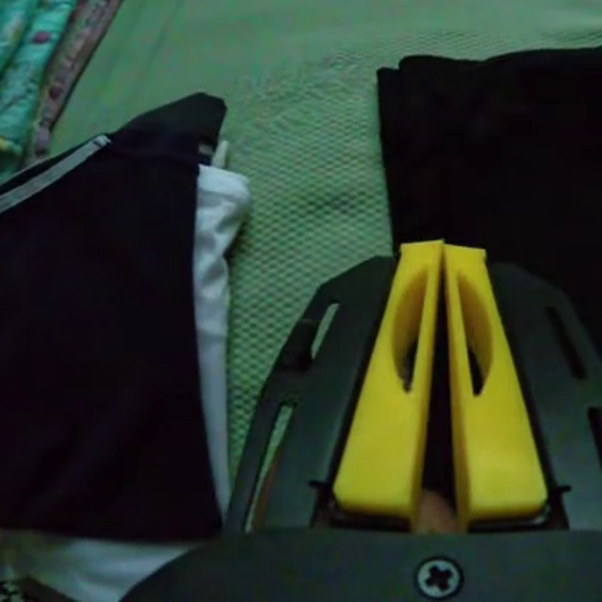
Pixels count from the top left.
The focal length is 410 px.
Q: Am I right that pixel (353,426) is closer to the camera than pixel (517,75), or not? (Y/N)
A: Y
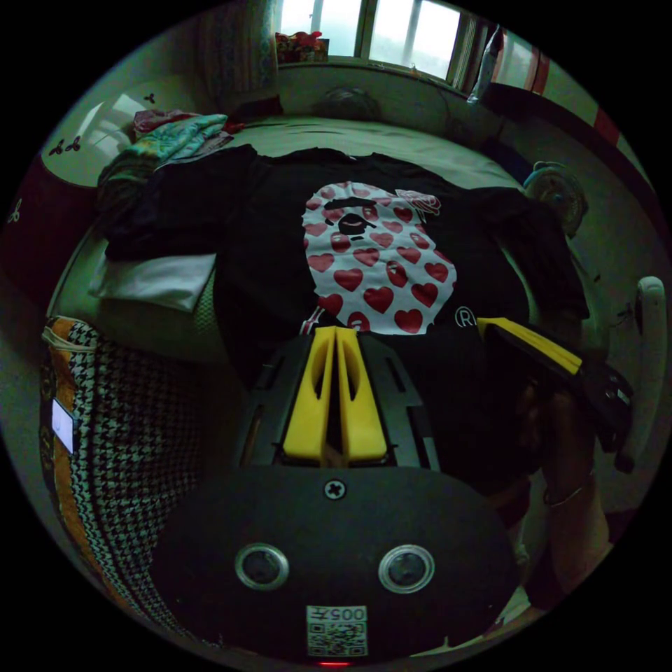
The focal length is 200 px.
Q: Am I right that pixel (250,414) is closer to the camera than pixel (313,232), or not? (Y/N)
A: Y
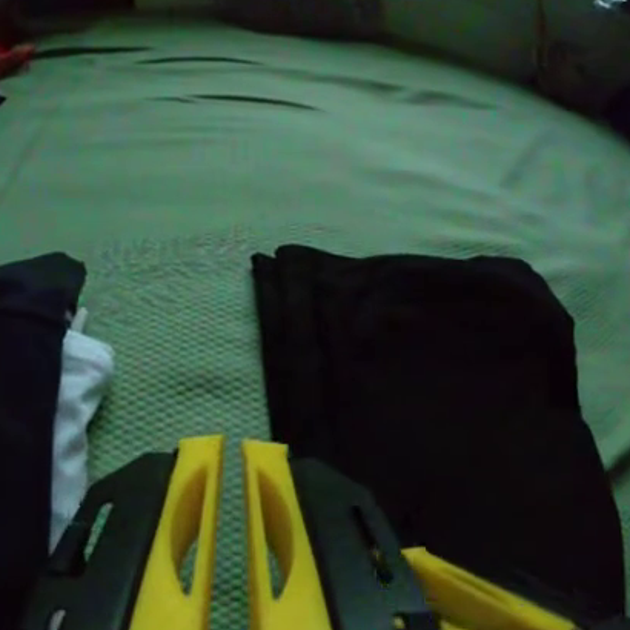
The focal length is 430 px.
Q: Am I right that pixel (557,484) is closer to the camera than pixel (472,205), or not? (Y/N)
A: Y
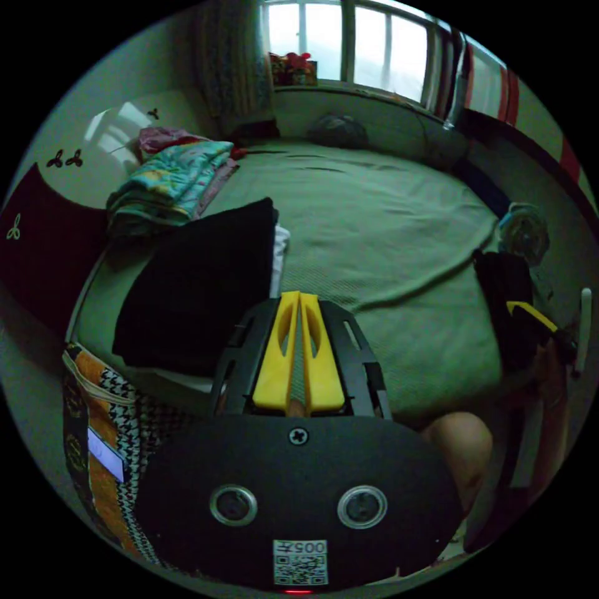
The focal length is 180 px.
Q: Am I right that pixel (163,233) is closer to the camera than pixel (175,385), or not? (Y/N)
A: N
